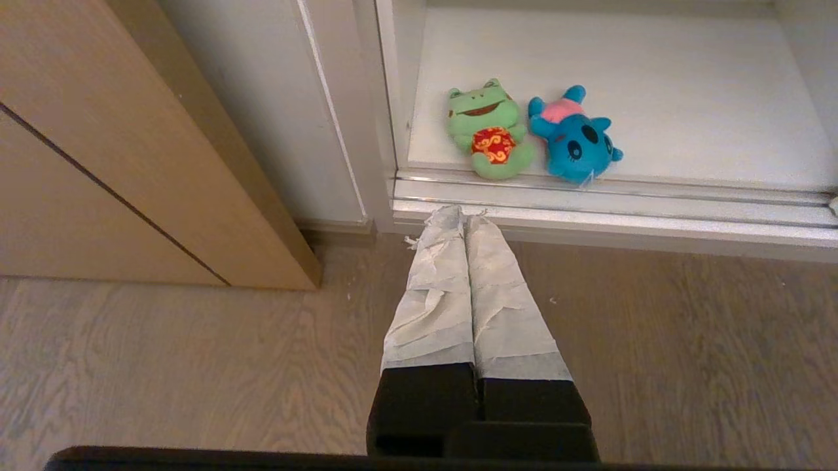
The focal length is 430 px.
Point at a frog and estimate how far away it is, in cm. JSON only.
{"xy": [487, 131], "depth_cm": 71.8}
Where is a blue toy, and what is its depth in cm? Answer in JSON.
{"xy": [583, 151], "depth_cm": 67.9}
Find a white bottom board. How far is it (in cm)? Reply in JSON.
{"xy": [682, 66], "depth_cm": 86.4}
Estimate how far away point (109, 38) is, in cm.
26.5
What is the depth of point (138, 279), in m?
0.72
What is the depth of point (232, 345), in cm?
72.2
